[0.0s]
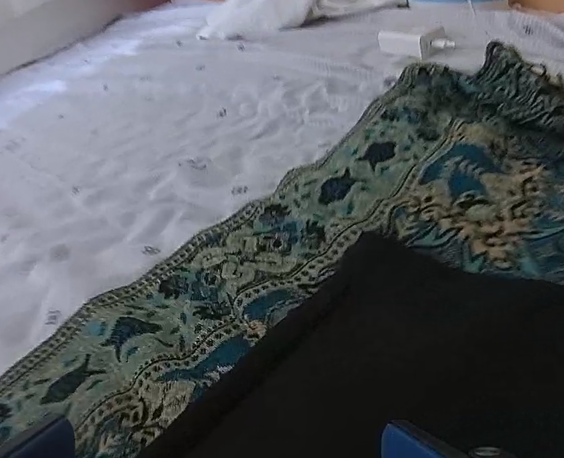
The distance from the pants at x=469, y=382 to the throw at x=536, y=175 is 157 mm.
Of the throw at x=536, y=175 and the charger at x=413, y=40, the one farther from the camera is the charger.
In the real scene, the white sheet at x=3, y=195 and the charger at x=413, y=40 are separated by 463 mm, point to point.
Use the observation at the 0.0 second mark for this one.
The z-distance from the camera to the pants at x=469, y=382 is 190 mm.
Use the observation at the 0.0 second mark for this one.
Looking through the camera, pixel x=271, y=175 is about 358 mm away.
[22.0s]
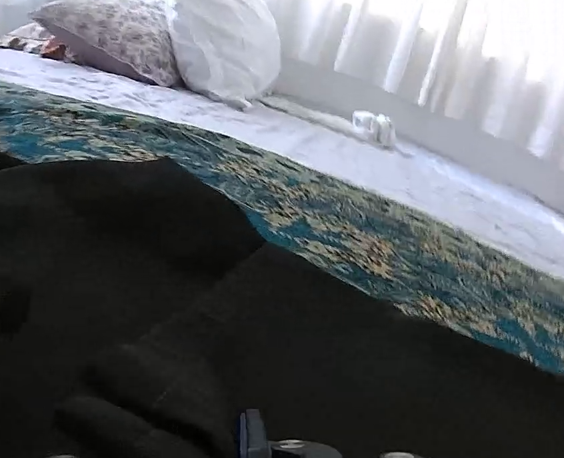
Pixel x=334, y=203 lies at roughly 536 mm from the camera.
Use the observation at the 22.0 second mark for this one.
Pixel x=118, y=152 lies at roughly 467 mm from the camera.
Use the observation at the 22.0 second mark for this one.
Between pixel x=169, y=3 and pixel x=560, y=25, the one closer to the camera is pixel x=169, y=3.
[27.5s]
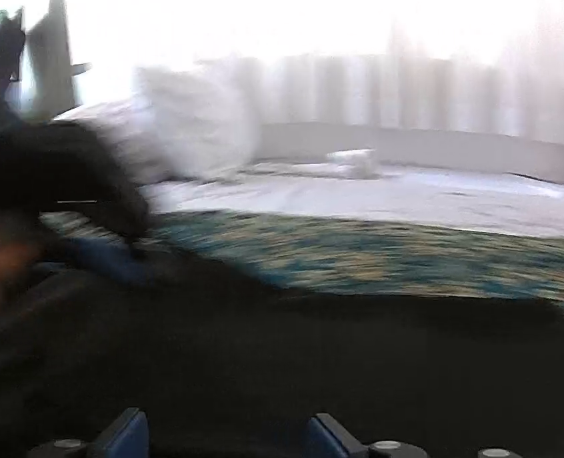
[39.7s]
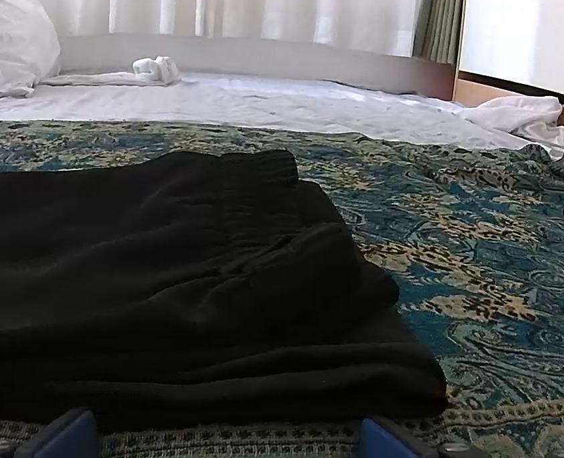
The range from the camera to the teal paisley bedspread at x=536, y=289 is 295 mm.
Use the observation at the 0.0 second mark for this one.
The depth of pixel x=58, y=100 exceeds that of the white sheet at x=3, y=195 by 245 mm.
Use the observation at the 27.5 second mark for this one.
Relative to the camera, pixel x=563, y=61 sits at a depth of 1607 mm.
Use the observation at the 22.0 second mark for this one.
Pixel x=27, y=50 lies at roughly 1284 mm from the camera.
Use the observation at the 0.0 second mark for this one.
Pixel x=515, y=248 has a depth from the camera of 242 mm.
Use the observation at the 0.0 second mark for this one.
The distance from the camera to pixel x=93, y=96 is 671 mm.
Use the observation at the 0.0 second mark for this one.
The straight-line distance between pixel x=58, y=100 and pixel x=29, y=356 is 575 mm.
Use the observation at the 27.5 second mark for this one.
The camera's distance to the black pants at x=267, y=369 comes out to 268 mm.
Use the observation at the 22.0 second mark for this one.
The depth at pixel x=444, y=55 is 1584 mm.
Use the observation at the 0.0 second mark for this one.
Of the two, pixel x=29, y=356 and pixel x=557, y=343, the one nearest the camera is pixel x=557, y=343.
